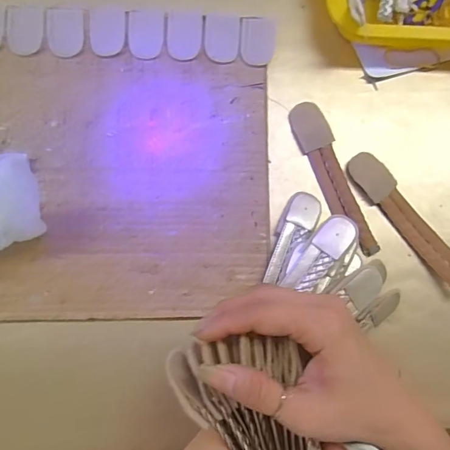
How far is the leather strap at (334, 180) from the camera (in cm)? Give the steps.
Endpoints: (298, 104), (371, 255)
Real size ≈ 15.9 cm
Size in pixels = √((371 - 298)² + (255 - 104)²) = 168 px
Focal length ≈ 420 px
Distance = focal length · real size / size in pixels = 420 · 15.9 / 168 = 39.8 cm
